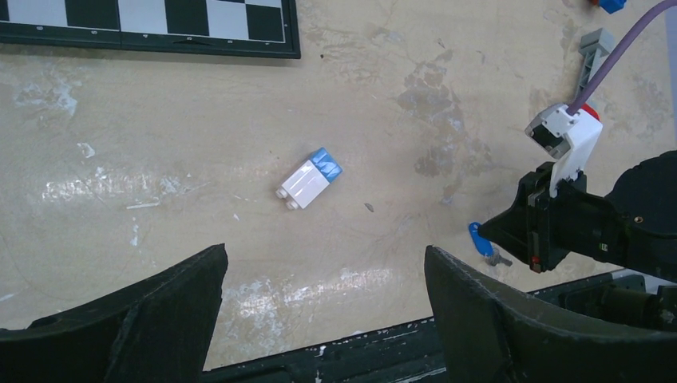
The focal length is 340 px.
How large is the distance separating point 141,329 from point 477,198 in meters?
0.440

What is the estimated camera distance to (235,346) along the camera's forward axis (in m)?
0.334

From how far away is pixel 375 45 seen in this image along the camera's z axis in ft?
1.336

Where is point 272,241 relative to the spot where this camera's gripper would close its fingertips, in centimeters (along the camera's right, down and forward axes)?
(-6.5, 2.4, 20.4)

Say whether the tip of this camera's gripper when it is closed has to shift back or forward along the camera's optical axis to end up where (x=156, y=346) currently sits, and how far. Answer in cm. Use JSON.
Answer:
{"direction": "back", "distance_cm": 5.9}

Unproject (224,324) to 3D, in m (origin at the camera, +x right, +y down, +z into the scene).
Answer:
(-0.116, 0.126, 0.331)

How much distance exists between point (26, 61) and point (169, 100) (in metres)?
0.107

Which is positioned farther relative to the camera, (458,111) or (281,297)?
(458,111)

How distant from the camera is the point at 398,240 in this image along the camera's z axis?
410 millimetres

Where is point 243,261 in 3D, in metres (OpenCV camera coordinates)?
(-0.099, 0.066, 0.341)

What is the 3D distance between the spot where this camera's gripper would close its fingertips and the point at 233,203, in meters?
0.216

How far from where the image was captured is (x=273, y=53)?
0.340m

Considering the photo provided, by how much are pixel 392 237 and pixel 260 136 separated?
18.8 cm

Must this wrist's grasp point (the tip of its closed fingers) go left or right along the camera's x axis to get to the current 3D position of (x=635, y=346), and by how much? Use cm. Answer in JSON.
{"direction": "right", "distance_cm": 4.6}

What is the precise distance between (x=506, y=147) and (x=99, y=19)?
484 millimetres

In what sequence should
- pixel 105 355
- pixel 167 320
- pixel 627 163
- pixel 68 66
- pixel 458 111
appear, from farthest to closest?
pixel 627 163, pixel 458 111, pixel 68 66, pixel 167 320, pixel 105 355

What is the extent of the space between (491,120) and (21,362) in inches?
20.03

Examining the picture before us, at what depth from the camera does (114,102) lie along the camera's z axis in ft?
0.992

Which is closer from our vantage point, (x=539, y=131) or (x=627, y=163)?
(x=539, y=131)

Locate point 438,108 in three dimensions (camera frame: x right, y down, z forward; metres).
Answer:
(0.122, -0.110, 0.439)

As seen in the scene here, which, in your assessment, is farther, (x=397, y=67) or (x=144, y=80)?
(x=397, y=67)

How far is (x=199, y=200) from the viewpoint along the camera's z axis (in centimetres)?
32.7

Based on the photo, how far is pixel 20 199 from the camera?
0.275 m

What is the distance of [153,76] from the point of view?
31.5 centimetres

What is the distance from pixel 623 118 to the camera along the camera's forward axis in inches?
23.30

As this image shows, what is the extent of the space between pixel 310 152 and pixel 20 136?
246 mm

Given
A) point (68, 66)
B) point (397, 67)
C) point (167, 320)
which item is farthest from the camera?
point (397, 67)
